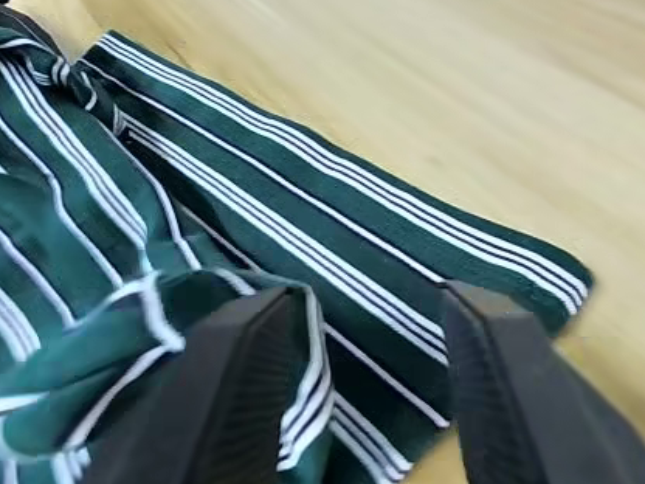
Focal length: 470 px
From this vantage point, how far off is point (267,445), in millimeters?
80 mm
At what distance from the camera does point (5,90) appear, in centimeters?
26.1 cm
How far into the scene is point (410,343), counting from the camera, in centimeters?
15.0 cm
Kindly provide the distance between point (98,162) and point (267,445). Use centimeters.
18.4 cm
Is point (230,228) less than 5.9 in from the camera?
No
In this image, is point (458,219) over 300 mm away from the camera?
No
